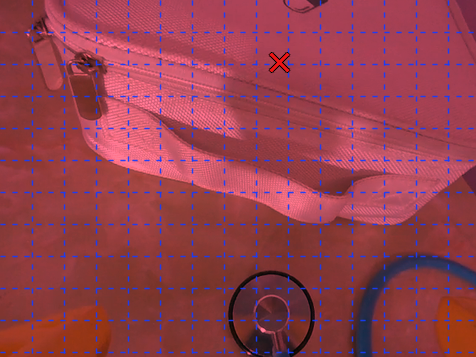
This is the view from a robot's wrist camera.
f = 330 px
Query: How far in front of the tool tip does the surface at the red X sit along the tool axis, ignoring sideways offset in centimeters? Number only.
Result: 10.1
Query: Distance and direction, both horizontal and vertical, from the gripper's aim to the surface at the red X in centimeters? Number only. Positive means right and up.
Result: (0.5, 6.1)
